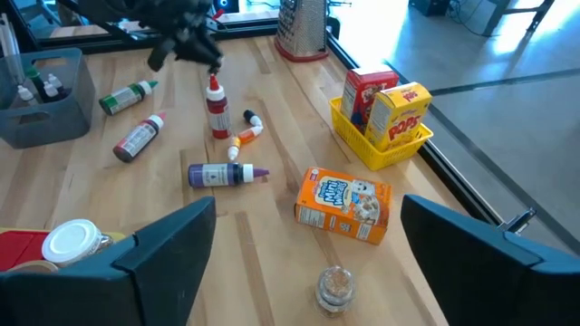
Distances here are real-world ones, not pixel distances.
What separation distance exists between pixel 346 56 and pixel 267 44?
21.9 cm

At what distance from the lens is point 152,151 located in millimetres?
506

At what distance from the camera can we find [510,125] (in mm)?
1947

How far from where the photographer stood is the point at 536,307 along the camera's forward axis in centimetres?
5.8

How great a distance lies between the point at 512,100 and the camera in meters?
2.14

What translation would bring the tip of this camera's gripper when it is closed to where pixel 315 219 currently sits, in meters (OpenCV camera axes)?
(0.027, 0.062, 0.290)

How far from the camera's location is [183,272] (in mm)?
81

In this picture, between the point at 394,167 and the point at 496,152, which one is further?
the point at 496,152

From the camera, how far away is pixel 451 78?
7.632 ft

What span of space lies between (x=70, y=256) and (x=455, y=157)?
1.89 m

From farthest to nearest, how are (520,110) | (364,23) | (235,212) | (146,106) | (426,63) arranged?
(364,23), (426,63), (520,110), (146,106), (235,212)

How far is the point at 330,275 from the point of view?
1.013 feet

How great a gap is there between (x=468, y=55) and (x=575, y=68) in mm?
857

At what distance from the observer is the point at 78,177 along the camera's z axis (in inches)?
18.17

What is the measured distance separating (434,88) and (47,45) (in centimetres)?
228.4

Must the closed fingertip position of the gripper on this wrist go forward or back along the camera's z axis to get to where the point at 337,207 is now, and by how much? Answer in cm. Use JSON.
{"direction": "forward", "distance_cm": 27.7}

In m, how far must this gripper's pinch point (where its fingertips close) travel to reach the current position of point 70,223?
0.28

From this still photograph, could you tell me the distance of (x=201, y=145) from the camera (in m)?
0.52

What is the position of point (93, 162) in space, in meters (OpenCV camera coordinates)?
(-0.322, 0.004, 0.485)

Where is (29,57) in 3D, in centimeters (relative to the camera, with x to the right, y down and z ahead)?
(-51.3, -20.3, 57.8)

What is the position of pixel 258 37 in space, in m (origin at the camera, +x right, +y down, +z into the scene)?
(-0.082, -0.345, 0.829)

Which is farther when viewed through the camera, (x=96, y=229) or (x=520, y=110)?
(x=520, y=110)

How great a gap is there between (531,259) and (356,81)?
16.77 inches

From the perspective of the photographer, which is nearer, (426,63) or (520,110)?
(520,110)

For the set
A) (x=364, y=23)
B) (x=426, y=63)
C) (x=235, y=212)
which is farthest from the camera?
(x=364, y=23)

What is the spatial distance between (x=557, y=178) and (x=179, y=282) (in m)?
2.19

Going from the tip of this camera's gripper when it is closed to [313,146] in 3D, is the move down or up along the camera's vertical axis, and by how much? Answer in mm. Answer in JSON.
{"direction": "up", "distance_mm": 43}
